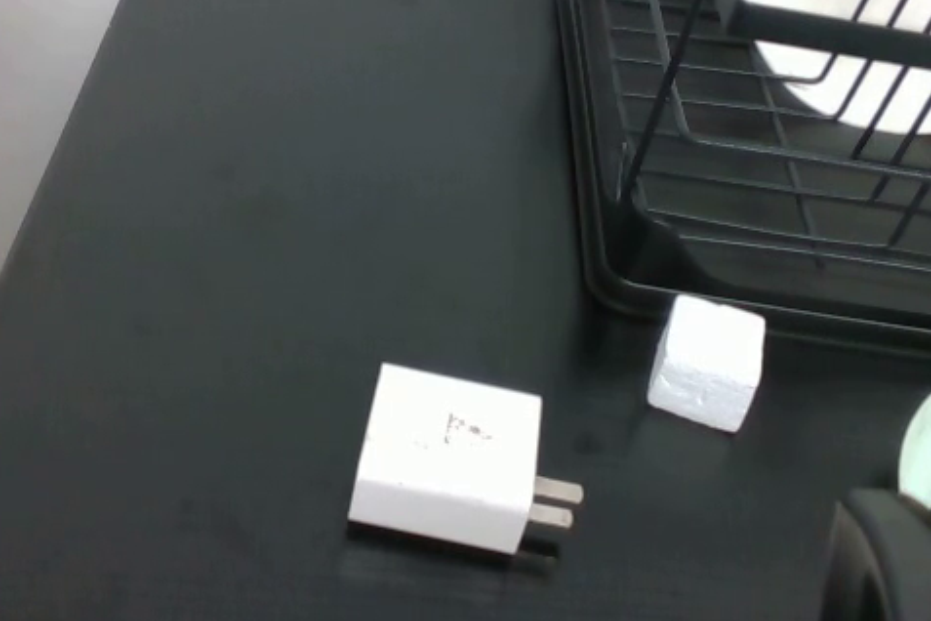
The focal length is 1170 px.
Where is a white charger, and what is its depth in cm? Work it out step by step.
Location: (449, 459)
Opposite edges: (365, 441), (581, 487)
Size in the image = √((581 − 365)² + (487 − 441)²) = 221 px
True size ≈ 7.1 cm
Distance from the camera = focal length × true size ÷ size in the image = 1170 × 7.1 ÷ 221 = 37.6 cm
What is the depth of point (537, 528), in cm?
38.1
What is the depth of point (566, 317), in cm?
46.4
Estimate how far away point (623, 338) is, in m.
0.460
